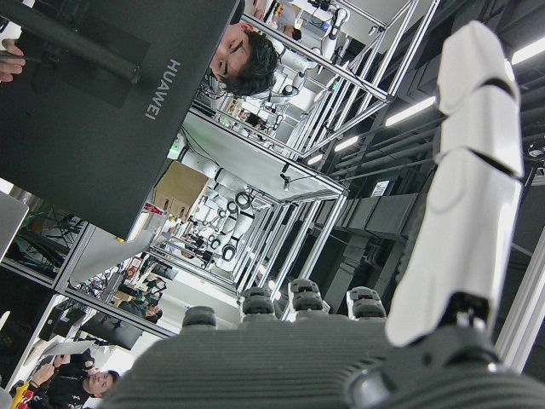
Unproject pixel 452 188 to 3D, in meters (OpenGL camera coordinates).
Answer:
(0.038, 0.004, -0.084)

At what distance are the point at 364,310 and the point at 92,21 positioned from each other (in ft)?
2.299

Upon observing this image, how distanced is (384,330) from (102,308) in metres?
2.349

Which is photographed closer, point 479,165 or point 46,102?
point 479,165

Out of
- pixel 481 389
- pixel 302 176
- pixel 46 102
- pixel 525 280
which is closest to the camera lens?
pixel 481 389

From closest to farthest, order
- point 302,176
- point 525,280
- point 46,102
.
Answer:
point 525,280, point 46,102, point 302,176

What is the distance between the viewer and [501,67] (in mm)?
91

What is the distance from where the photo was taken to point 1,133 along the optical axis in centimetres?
69.4

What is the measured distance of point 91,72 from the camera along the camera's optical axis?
2.209 feet

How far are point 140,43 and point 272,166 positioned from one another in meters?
1.792

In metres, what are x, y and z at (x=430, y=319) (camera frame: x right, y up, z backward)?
(0.030, -0.022, -0.077)

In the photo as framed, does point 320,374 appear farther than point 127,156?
No

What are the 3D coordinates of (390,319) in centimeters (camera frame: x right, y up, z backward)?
(2.6, -2.5, -8.7)

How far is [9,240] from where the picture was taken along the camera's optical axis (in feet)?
2.538

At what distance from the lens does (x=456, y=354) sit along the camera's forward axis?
7.1 centimetres

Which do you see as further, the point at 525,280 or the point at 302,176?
the point at 302,176

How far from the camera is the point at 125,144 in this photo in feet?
2.234

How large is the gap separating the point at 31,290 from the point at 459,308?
8.175 ft

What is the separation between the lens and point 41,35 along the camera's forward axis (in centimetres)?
58.5

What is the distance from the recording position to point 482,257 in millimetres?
76

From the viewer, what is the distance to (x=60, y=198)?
696 mm

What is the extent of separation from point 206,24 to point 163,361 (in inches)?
26.66

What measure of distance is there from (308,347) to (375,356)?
0.015m
